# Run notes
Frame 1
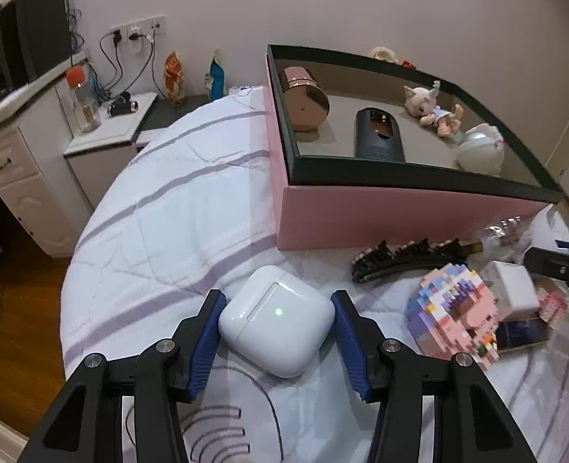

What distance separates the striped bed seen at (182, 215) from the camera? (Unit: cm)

14.3

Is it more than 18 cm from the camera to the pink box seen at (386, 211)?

no

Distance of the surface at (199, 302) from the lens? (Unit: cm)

11.2

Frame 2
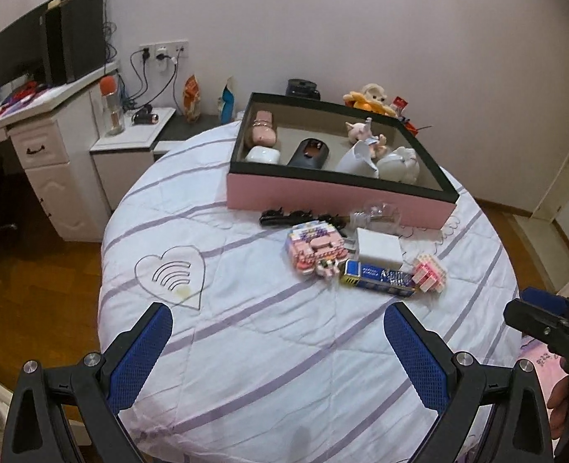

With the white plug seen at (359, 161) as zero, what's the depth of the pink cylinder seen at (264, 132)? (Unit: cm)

5.1

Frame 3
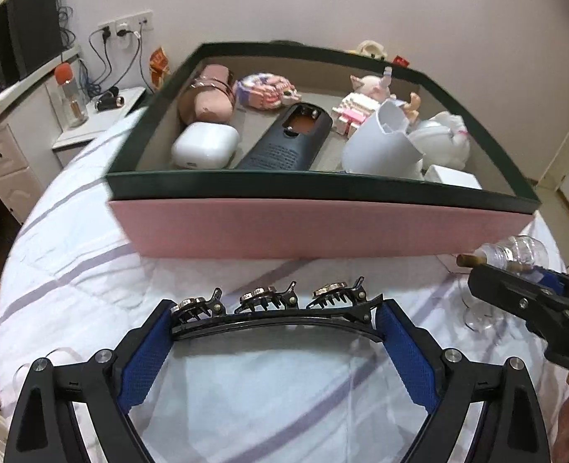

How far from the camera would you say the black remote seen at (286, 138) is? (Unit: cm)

17.5

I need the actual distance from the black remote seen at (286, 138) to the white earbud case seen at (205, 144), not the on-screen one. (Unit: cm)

5.8

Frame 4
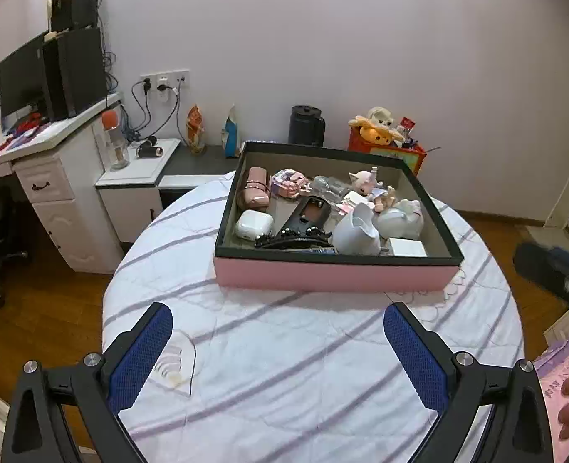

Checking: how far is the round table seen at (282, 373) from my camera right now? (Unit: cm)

20.3

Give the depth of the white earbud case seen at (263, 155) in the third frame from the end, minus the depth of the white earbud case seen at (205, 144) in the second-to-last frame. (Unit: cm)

15.7

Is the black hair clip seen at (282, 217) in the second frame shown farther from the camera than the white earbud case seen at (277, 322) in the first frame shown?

yes

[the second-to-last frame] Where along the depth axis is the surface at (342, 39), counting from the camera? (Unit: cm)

83.6

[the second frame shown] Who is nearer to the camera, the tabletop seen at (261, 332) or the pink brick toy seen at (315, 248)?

tabletop

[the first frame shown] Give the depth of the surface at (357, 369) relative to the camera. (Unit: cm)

7.5

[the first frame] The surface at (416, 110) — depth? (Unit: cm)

25.9

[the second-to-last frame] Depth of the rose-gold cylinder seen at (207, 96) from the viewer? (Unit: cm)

17.2

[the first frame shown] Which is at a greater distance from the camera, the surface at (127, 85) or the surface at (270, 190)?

surface at (127, 85)

